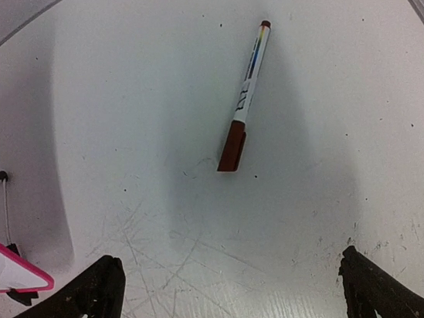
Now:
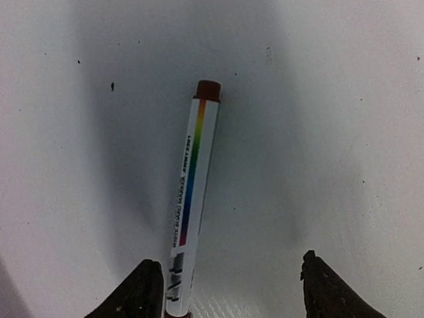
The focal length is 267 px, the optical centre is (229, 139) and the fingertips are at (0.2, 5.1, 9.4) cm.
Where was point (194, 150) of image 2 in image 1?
[259, 42]
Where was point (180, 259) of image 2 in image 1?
[248, 85]
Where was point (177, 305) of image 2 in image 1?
[242, 112]
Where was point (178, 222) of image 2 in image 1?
[249, 66]
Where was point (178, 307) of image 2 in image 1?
[242, 112]
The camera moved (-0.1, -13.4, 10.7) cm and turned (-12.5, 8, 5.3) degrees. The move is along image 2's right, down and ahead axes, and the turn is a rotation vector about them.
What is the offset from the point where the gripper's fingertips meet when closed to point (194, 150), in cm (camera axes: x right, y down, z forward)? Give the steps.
In image 1: (259, 42)
Lens distortion: small
Corrected for the turn = (259, 42) rotated by (12.5, -8, -5.3) degrees = (210, -31)
Parallax in y = -31 - 150 = -181 px
Pixels from centre = -31 - 139 = -170 px
Depth = (focal length · move down - pixels from centre · move ahead) / parallax = (267 · (-13.4) - (-170) · 10.7) / (-181) = (-3577.8 - (-1819)) / (-181) = -1758.8 / (-181) = 9.7 cm
Right of the camera = (x - centre x) · depth / focal length = (194 - 229) · 9.7 / 267 = -1.3 cm
Down from the camera = (y - centre y) · depth / focal length = (150 - 139) · 9.7 / 267 = 0.4 cm
From the fingertips = (right, down, depth) - fingertips = (-1.3, 0.4, 9.7) - (0.2, 5.1, 9.4) = (-1.5, -4.7, 0.3) cm
If I closed now, would that point be between the fingertips? no
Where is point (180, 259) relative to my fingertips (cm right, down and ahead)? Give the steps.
In image 1: (248, 85)
Lens distortion: noticeable, but triangulation still works here
Corrected for the turn = (248, 85) rotated by (12.5, -8, -5.3) degrees = (202, 20)
Parallax in y = 20 - 259 = -239 px
Pixels from centre = 20 - 139 = -119 px
Depth = (focal length · move down - pixels from centre · move ahead) / parallax = (267 · (-13.4) - (-119) · 10.7) / (-239) = (-3577.8 - (-1273.3)) / (-239) = -2304.5 / (-239) = 9.6 cm
Right of the camera ≈ -2.0 cm
Down from the camera ≈ 4.7 cm
From the fingertips = (right, down, depth) - fingertips = (-2.0, 4.7, 9.6) - (0.2, 5.1, 9.4) = (-2.2, -0.4, 0.2) cm
If I closed now, would that point be between the fingertips? maybe
